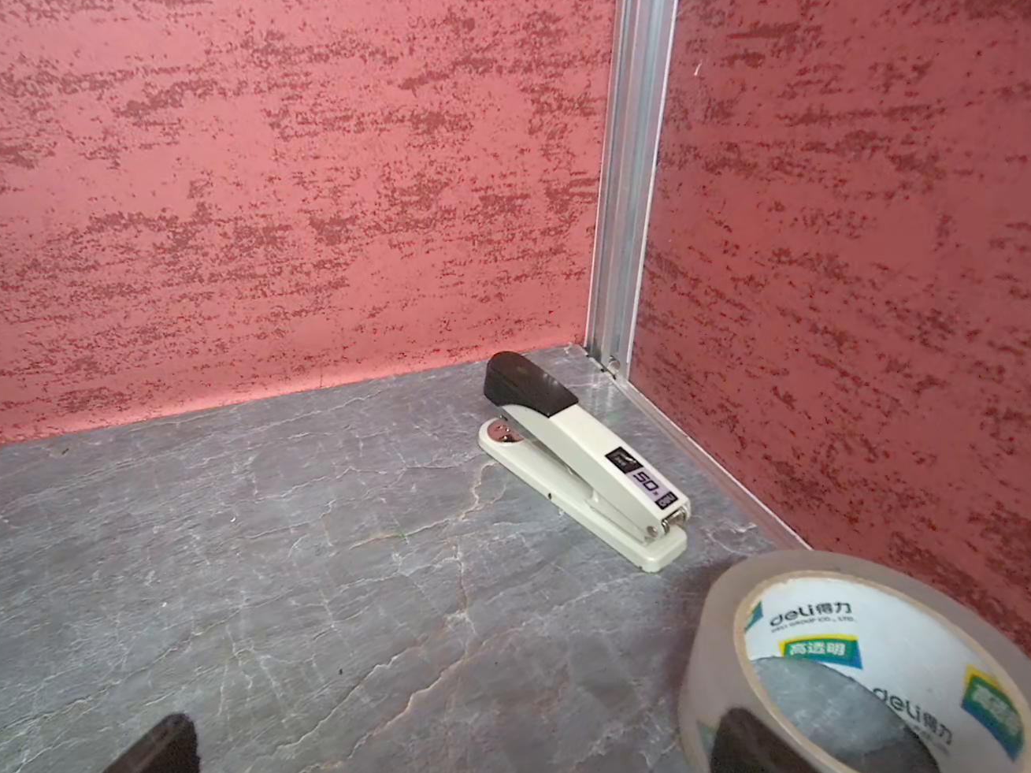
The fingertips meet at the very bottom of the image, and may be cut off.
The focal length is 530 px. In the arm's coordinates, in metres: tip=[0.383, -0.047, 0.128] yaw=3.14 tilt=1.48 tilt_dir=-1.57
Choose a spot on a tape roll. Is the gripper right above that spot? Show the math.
Tape roll: pixel (886, 687)
Where the gripper would land: below the image
Offset right in the image ≈ 0.167 m
Offset up in the image ≈ 0.073 m
Image right, in the arm's axes = (cos(yaw), sin(yaw)) = (cos(3.14), sin(3.14)) = (-1.000, 0.002)
Image up, in the arm's axes = (-sin(yaw), cos(yaw)) = (-0.002, -1.000)
Move = offset right · image right + offset up · image up = 0.167 · (-1.000, 0.002) + 0.073 · (-0.002, -1.000) = (-0.167, -0.073) m
Goal = tip + move = (0.383, -0.047) + (-0.167, -0.073) = (0.216, -0.120) m
Length of the move = √((-0.167)² + (-0.073)²) = 0.182 m
Lined up (within 0.02 m)? 0.182 ≥ 0.02, so no
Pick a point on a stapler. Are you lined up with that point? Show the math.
Stapler: pixel (588, 459)
Where the gripper would land: below the image
Offset right in the image ≈ 0.074 m
Offset up in the image ≈ 0.183 m
Image right, in the arm's axes = (cos(yaw), sin(yaw)) = (cos(3.14), sin(3.14)) = (-1.000, 0.002)
Image up, in the arm's axes = (-sin(yaw), cos(yaw)) = (-0.002, -1.000)
Move = offset right · image right + offset up · image up = 0.074 · (-1.000, 0.002) + 0.183 · (-0.002, -1.000) = (-0.074, -0.183) m
Goal = tip + move = (0.383, -0.047) + (-0.074, -0.183) = (0.309, -0.230) m
Length of the move = √((-0.074)² + (-0.183)²) = 0.197 m
Lined up (within 0.02 m)? 0.197 ≥ 0.02, so no
